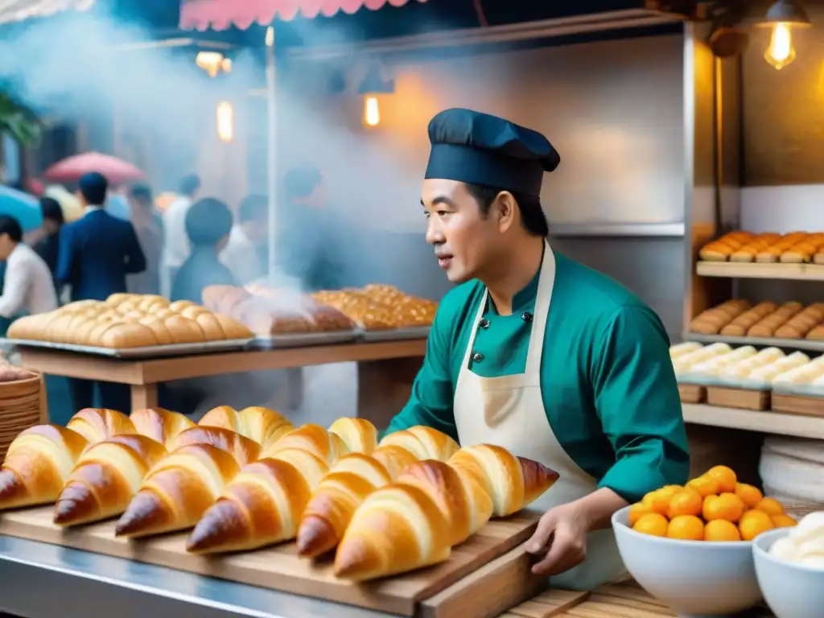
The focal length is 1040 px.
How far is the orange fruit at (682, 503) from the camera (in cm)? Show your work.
Edges: (668, 503), (702, 503)
Real span ≈ 4.6 cm
Apparent span = 702 - 668 = 34 px
Depth = focal length · real span / apparent span = 1040 · 4.6 / 34 = 140.7 cm
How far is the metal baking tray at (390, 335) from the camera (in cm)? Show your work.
Edges: (359, 336), (429, 332)
Real span ≈ 32.3 cm
Apparent span = √((429 - 359)² + (336 - 332)²) = 70 px
Depth = focal length · real span / apparent span = 1040 · 32.3 / 70 = 479.9 cm
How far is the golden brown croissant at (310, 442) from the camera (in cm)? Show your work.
Edges: (276, 439), (346, 451)
Real span ≈ 12.0 cm
Apparent span = √((346 - 276)² + (451 - 439)²) = 71 px
Depth = focal length · real span / apparent span = 1040 · 12.0 / 71 = 175.8 cm
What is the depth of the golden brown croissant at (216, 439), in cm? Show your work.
Edges: (175, 436), (259, 453)
Real span ≈ 14.5 cm
Apparent span = √((259 - 175)² + (453 - 436)²) = 86 px
Depth = focal length · real span / apparent span = 1040 · 14.5 / 86 = 175.3 cm
